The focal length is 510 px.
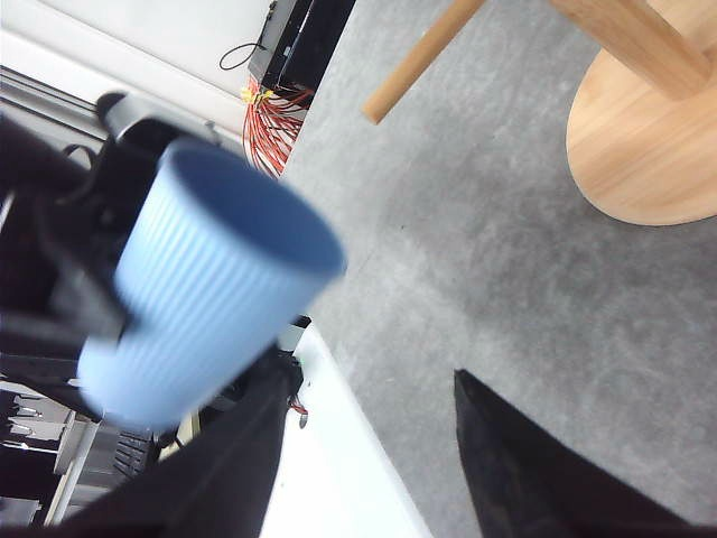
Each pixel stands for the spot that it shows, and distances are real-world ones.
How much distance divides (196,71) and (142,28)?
0.263 m

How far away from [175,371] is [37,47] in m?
2.480

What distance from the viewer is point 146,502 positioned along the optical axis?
0.236 ft

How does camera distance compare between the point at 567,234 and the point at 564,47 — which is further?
the point at 564,47

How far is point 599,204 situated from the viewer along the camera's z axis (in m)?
0.288

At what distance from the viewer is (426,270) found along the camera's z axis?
16.87 inches

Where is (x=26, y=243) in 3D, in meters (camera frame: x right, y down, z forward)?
(-0.140, -0.010, 0.208)

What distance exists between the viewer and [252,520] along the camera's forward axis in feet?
0.322

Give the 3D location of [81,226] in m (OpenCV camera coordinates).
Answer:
(-0.119, -0.017, 0.211)

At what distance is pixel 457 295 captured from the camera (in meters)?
0.383

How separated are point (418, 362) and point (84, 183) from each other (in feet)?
0.847

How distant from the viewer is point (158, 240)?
16.6cm

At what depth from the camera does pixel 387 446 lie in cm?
39.6

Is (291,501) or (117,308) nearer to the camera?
(117,308)

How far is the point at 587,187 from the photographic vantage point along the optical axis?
29.8 centimetres

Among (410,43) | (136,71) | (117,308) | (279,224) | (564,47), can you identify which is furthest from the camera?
(136,71)

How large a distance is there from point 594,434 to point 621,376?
0.033 m

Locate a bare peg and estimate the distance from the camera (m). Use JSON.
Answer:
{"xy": [425, 55], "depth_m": 0.206}
